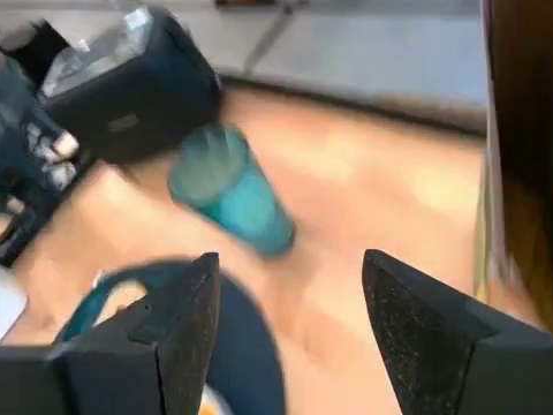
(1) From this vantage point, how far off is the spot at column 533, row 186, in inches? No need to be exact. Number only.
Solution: 14
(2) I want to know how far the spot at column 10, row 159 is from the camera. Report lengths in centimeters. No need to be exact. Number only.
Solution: 64
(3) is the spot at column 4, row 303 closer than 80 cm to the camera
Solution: yes
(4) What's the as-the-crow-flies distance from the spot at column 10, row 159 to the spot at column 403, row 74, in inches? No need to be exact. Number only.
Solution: 60
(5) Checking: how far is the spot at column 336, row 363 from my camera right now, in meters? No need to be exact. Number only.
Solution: 0.37
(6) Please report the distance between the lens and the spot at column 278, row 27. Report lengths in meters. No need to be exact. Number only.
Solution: 2.26
